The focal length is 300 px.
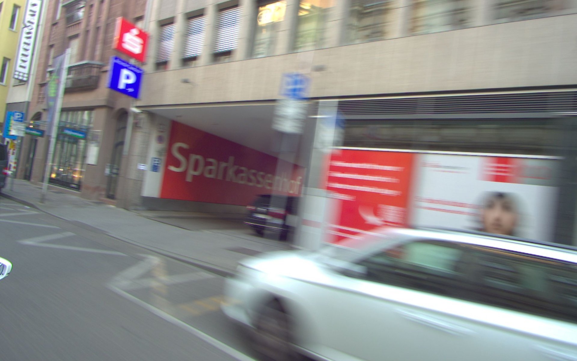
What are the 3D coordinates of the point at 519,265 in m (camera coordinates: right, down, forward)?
(1.61, 0.52, 2.08)

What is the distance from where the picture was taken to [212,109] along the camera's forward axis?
34.5 feet

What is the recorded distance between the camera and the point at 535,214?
5563 mm

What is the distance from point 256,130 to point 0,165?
9.45m

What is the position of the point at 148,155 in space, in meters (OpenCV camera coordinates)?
(-6.04, -1.35, 12.62)

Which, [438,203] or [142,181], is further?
[142,181]

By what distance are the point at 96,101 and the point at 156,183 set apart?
188 inches

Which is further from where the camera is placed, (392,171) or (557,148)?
(392,171)

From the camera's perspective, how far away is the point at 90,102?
1387 centimetres

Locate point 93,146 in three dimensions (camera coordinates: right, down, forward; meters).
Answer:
(-8.98, -1.83, 13.54)

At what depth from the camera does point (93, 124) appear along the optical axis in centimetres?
1375

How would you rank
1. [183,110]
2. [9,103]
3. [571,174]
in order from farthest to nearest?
1. [9,103]
2. [183,110]
3. [571,174]

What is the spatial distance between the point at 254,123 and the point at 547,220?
9.21 metres

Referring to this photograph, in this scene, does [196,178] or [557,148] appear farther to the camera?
[196,178]

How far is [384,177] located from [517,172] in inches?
99.7

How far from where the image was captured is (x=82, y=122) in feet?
48.8

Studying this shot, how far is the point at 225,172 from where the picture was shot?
16668 millimetres

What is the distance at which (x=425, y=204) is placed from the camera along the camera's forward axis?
655 cm

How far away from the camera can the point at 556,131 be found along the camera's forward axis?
5.43 meters

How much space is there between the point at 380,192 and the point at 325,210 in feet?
8.37

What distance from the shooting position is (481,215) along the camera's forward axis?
5.98m

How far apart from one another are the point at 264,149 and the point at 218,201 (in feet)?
13.5

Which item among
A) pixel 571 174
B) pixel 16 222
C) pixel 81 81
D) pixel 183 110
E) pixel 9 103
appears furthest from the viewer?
pixel 9 103
